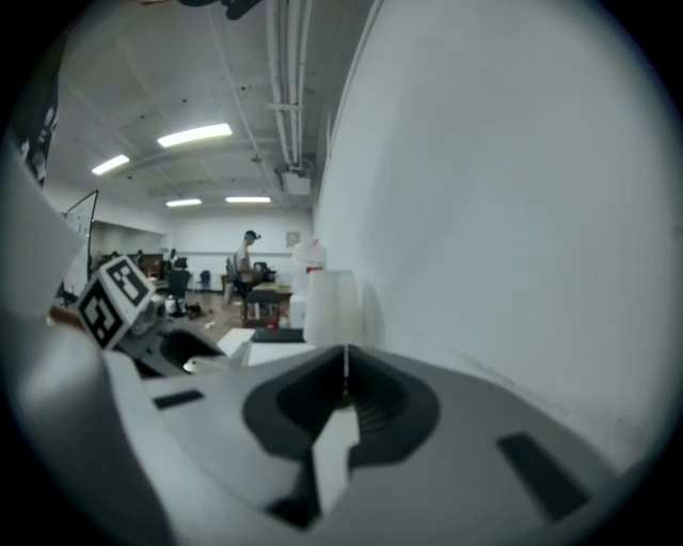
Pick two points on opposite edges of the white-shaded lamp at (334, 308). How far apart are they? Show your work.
Physical size ≈ 13.0 cm
Endpoints: (306, 308), (361, 308)
Size in pixels = 361 - 306 = 55 px
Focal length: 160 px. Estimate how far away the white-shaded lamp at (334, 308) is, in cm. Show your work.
Distance from the camera = focal length * physical size / size in pixels = 160 * 13.0 / 55 = 37.8 cm
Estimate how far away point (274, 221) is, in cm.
516.9
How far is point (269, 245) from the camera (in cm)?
517.7
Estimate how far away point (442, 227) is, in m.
0.17
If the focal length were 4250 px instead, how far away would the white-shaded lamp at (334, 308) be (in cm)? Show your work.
Distance from the camera = focal length * physical size / size in pixels = 4250 * 13.0 / 55 = 1004.5 cm
